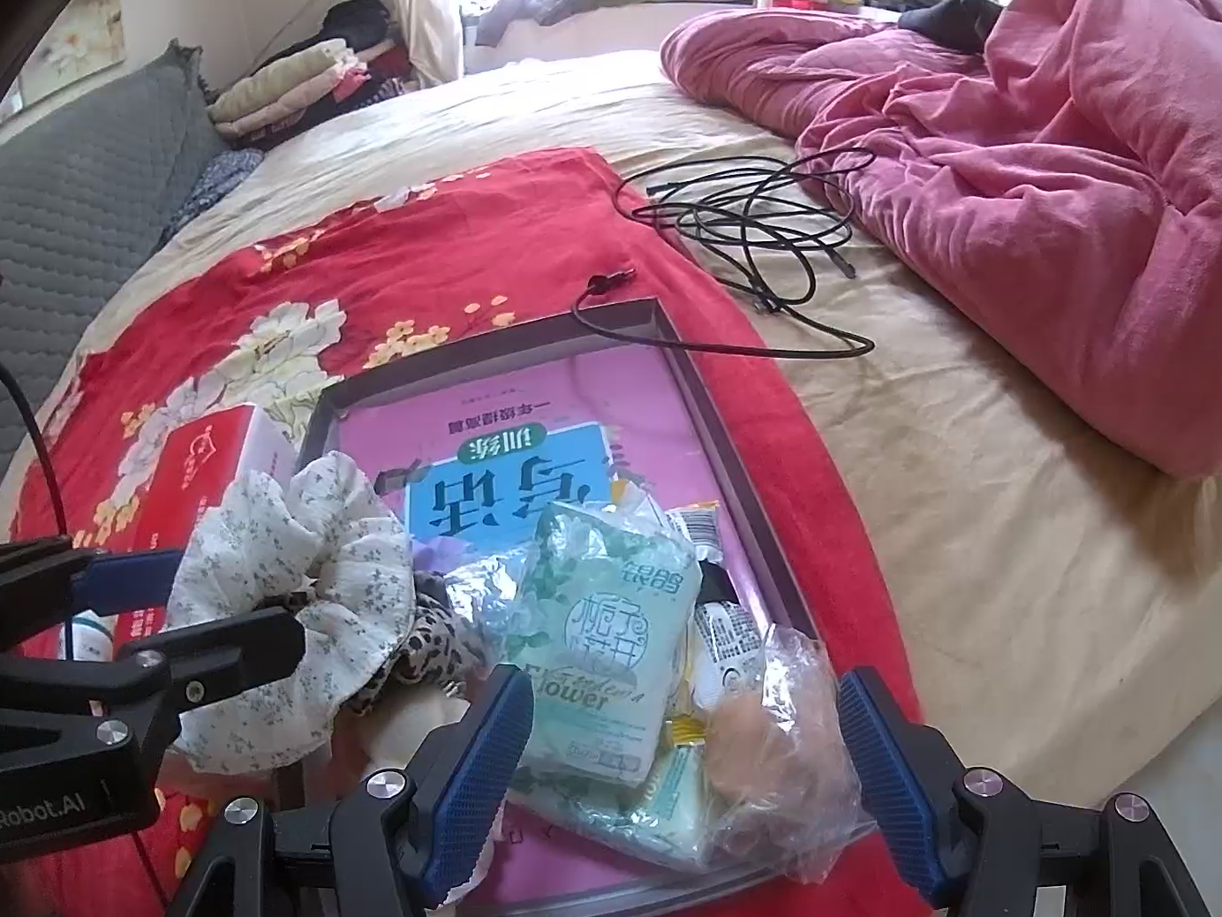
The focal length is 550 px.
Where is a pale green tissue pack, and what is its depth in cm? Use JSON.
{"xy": [600, 617], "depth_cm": 15.7}
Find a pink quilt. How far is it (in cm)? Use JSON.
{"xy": [1096, 186], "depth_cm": 21.9}
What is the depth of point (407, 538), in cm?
17.0
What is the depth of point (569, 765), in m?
0.146
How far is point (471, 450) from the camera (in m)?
0.285
